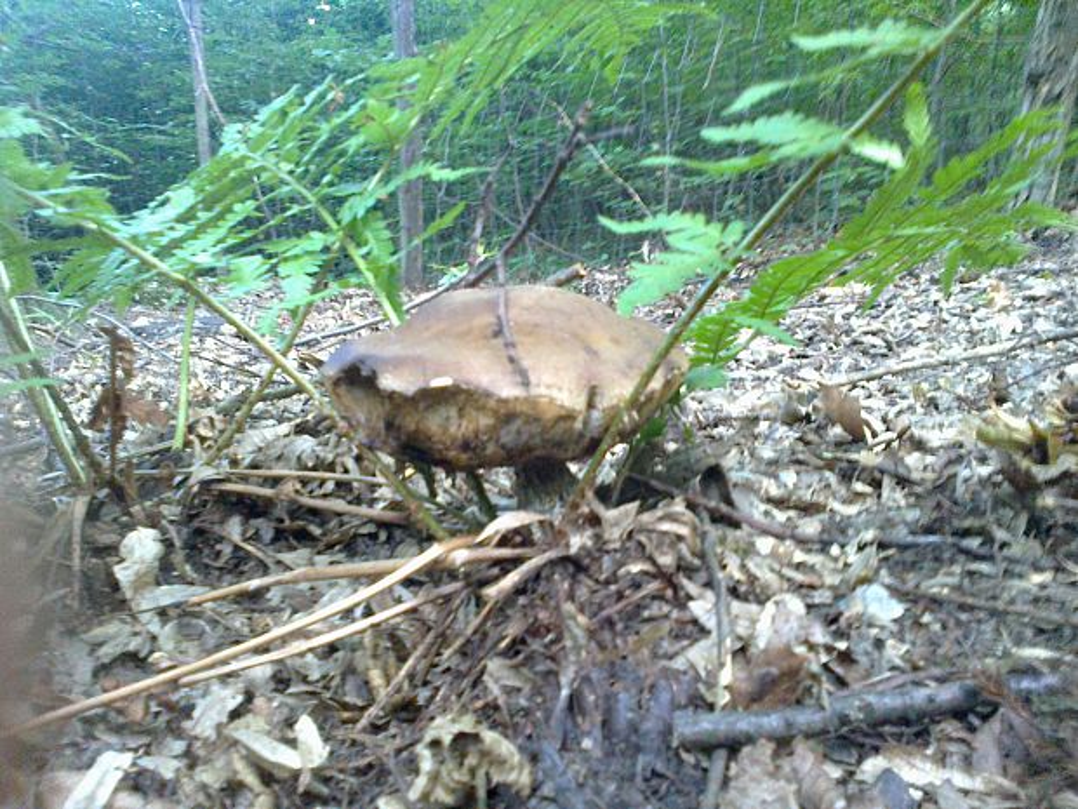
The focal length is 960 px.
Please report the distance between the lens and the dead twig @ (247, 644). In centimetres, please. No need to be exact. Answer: 31 centimetres.
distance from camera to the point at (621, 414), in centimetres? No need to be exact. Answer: 32 centimetres.
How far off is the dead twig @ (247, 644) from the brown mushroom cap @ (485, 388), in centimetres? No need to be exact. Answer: 11 centimetres.
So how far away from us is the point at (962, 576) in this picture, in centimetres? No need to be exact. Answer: 33 centimetres.
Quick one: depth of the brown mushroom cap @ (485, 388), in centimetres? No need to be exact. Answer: 30 centimetres.
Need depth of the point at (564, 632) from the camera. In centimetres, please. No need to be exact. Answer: 31 centimetres.
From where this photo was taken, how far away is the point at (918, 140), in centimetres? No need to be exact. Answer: 32 centimetres.
